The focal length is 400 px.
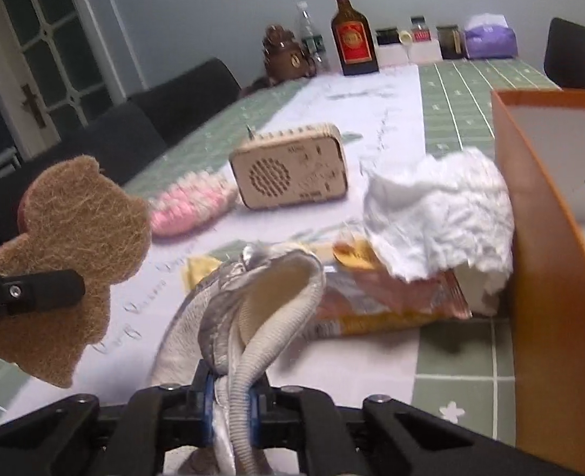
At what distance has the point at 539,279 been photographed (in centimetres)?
16.1

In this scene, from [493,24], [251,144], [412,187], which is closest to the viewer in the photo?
[412,187]

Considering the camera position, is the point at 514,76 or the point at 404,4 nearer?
the point at 514,76

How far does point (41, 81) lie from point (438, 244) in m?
2.02

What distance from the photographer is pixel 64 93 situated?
160.3 cm

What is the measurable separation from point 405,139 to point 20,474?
0.55 meters

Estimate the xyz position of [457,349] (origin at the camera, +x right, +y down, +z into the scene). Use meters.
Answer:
(0.103, 0.065, 0.227)

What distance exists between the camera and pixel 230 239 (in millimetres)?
400

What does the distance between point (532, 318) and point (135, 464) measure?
18.4cm

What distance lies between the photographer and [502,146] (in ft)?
0.81

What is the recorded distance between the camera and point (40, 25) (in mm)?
1408

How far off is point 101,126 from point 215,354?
0.70 meters

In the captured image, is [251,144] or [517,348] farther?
[251,144]

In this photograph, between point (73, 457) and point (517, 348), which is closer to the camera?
point (73, 457)

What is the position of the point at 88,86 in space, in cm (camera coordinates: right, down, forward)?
(-87.2, -69.6, 154.9)

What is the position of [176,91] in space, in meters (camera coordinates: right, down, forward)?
(-0.266, -0.356, 0.905)

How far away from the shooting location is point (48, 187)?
176mm

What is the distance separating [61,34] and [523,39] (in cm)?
176.7

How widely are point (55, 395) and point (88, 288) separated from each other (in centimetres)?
14.4

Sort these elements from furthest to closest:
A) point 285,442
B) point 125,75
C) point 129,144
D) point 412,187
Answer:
point 125,75 > point 129,144 > point 412,187 > point 285,442

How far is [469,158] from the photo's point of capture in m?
0.26

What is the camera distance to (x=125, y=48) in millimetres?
1288

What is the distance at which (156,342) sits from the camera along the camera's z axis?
292mm
